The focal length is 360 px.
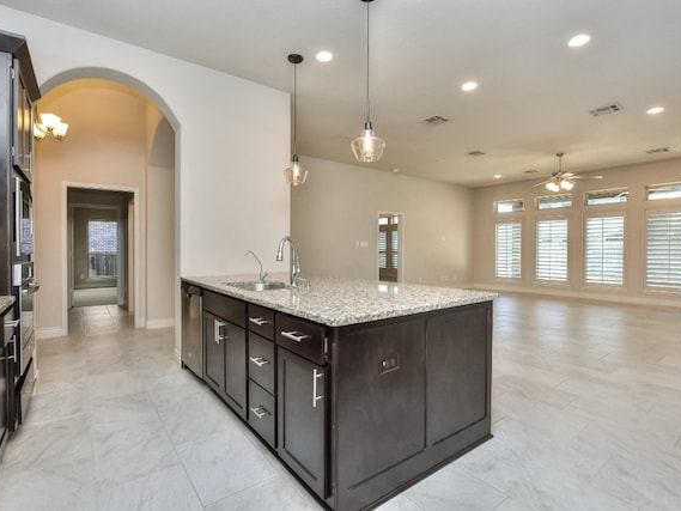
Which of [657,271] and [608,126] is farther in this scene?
[657,271]

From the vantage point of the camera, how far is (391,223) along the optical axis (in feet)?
33.0

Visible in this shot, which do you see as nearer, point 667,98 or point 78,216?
point 667,98

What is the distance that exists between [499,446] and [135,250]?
5161mm

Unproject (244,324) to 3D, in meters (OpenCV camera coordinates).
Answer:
(-0.60, 0.43, 2.23)

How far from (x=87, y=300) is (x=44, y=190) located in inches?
168

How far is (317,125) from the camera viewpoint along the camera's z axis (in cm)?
536

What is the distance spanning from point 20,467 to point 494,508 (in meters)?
2.45

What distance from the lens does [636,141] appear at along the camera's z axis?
627 cm

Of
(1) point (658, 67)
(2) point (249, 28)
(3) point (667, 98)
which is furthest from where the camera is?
(3) point (667, 98)

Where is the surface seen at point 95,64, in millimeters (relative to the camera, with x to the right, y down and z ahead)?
(-2094, -1631, 3008)

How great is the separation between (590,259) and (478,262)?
290cm

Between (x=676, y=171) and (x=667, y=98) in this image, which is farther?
(x=676, y=171)

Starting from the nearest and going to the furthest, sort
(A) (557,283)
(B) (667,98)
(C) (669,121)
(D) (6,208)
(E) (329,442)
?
(E) (329,442)
(D) (6,208)
(B) (667,98)
(C) (669,121)
(A) (557,283)

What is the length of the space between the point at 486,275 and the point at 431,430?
959cm

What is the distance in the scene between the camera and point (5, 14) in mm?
2630

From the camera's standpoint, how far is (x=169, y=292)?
529 cm

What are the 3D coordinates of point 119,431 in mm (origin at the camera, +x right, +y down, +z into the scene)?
(-1440, 1143, 2296)

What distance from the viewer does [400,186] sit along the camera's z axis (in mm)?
9135

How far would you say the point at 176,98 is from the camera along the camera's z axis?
3.42m

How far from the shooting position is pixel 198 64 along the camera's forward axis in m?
3.52

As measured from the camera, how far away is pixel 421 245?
9638 mm

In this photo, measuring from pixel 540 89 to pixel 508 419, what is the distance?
3597mm
